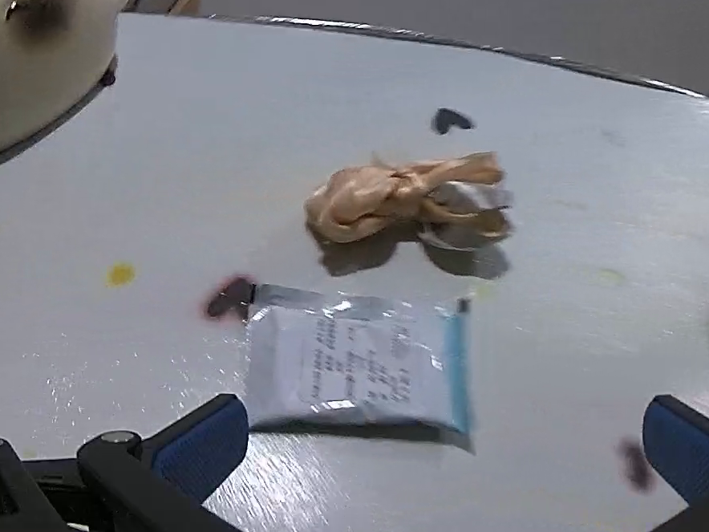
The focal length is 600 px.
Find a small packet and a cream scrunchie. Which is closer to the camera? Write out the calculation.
Small packet: at (328, 357), depth ≈ 25.0 cm
Cream scrunchie: at (368, 198), depth ≈ 28.1 cm
Compare the depths: 25.0 < 28.1
Closer: small packet
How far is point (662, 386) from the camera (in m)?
0.28
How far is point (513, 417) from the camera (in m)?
0.26
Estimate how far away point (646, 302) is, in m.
0.32
